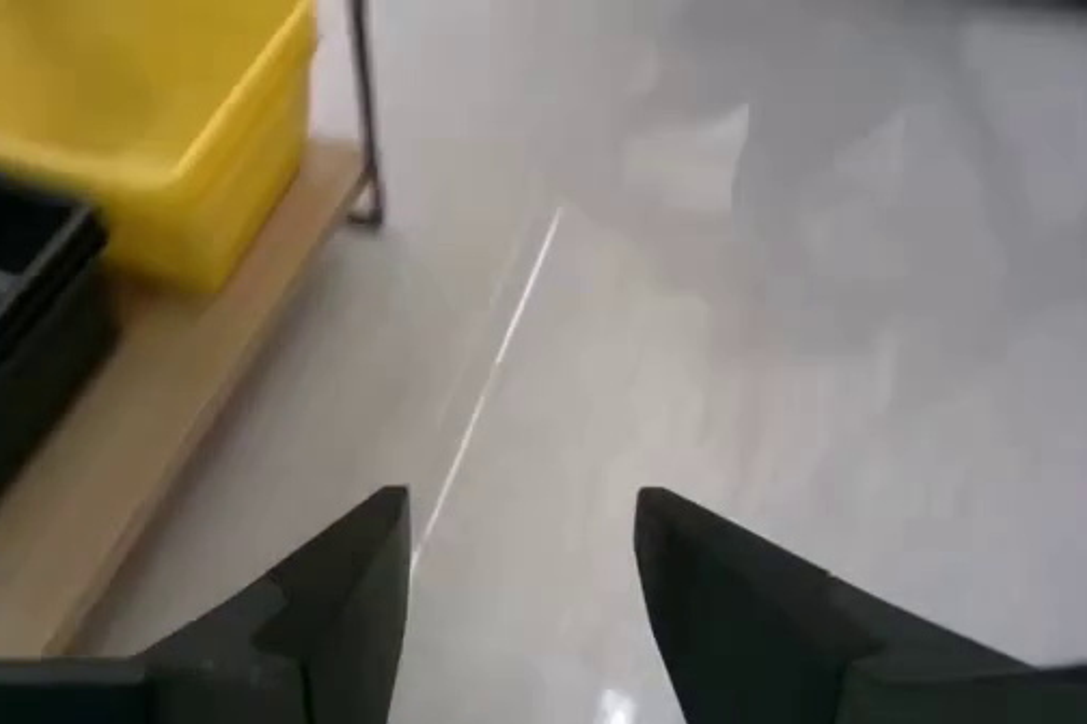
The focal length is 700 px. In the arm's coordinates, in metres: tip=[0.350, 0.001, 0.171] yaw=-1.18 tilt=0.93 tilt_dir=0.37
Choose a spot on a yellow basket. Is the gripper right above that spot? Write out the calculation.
Yellow basket: at (67, 108)
Where the gripper would land: (471, 722)
Offset right in the image: about -0.205 m
Offset up in the image: about 0.265 m
Image right, in the arm's axes = (cos(yaw), sin(yaw)) = (cos(-1.18), sin(-1.18)) = (0.381, -0.925)
Image up, in the arm's axes = (-sin(yaw), cos(yaw)) = (0.925, 0.381)
Move = offset right * image right + offset up * image up = -0.205 * (0.381, -0.925) + 0.265 * (0.925, 0.381) = (0.167, 0.291) m
Target = tip + move = (0.350, 0.001) + (0.167, 0.291) = (0.517, 0.292) m
Length of the move = sqrt(0.167^2 + 0.291^2) = 0.336 m
Lined up (within 0.02 m)? 0.336 >= 0.02, so no
